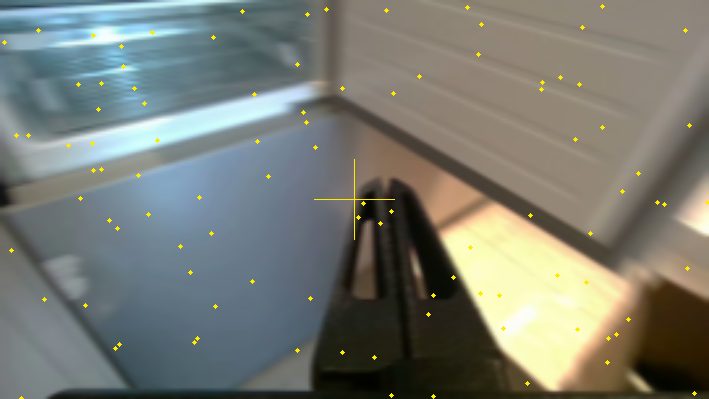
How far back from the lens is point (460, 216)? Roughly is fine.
1.6 m
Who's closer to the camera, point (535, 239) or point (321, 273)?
point (321, 273)
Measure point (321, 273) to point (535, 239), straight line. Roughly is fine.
1.0 m
